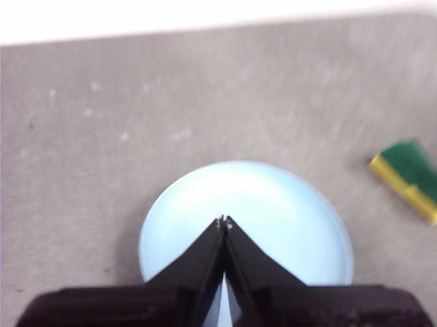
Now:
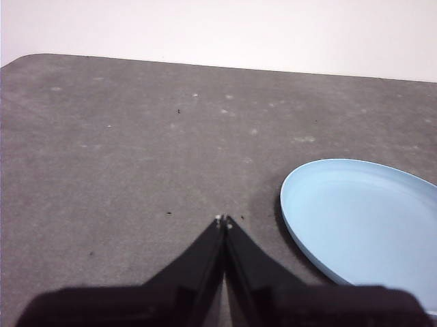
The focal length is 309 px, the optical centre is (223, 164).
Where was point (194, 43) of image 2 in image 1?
[41, 16]
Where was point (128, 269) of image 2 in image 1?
out of view
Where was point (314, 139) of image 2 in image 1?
[191, 131]
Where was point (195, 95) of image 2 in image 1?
[53, 93]
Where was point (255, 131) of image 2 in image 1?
[126, 135]
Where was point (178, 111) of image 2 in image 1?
[31, 126]
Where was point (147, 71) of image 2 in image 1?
out of view
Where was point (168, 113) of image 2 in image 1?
[18, 132]
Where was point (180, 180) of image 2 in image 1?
[34, 239]
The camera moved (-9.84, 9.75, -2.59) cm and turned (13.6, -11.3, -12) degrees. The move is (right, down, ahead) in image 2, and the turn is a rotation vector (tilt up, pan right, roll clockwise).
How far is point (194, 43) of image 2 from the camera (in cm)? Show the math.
Same point in image 1: (41, 16)
Lens distortion: small
Corrected for the turn = (41, 16) rotated by (-13.6, 11.3, 12) degrees = (148, 83)
Disparity in x = 148 - 194 = -46 px
Pixels from centre = 148 - 223 = -75 px
Depth = (focal length · move right - pixels from centre · move ahead) / disparity = (309 · (-9.84) - (-75) · (-2.59)) / (-46) = (-3040.56 - 194.25) / (-46) = -3234.81 / (-46) = 70.3 cm
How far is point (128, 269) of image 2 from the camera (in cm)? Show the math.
Same point in image 1: out of view, so can't triangulate
Estimated depth ≈ 24.6 cm
